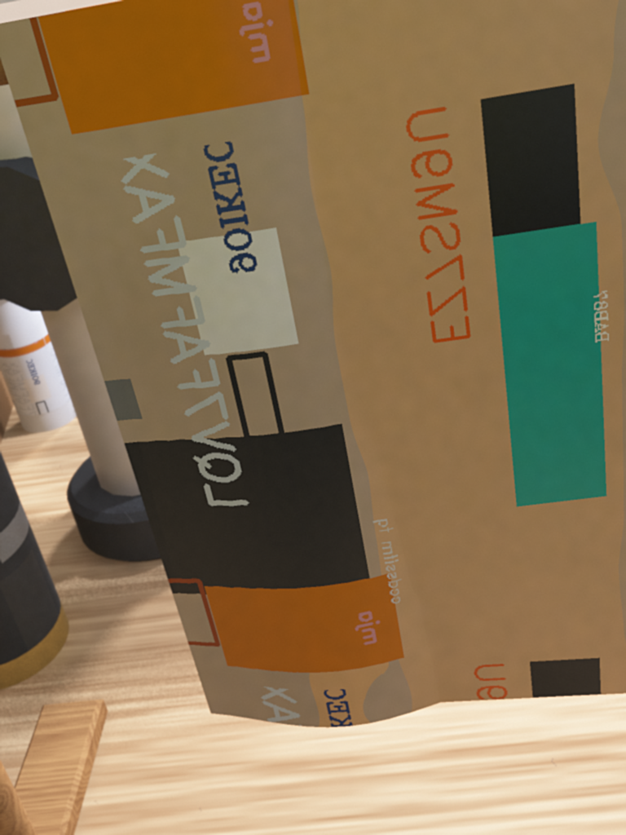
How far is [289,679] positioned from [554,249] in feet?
0.523

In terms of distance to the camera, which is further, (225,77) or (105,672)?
(105,672)

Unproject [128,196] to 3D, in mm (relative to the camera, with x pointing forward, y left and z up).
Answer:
(241, 45, 54)

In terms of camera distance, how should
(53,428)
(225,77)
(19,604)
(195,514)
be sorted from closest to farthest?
(225,77), (195,514), (19,604), (53,428)

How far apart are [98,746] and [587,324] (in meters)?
0.312

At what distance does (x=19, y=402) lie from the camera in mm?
710

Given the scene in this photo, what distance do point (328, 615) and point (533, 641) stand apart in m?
0.065

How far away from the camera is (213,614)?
0.309m

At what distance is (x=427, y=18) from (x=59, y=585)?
424mm

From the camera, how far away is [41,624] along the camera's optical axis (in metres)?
0.497

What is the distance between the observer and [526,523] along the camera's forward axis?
282mm

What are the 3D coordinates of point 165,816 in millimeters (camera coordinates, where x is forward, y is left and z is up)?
(412, 62, -167)

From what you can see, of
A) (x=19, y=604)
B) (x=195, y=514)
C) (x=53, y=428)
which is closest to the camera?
(x=195, y=514)

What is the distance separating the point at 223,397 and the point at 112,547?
31.7 centimetres

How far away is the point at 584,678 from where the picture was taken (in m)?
0.310

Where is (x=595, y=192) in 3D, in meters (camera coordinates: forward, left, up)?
(0.235, -0.068, 0.054)

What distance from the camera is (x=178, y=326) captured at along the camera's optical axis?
25.8 centimetres

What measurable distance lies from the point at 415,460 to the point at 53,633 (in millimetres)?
300

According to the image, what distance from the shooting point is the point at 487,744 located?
1.361ft

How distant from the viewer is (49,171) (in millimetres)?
240

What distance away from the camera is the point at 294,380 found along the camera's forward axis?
262 millimetres
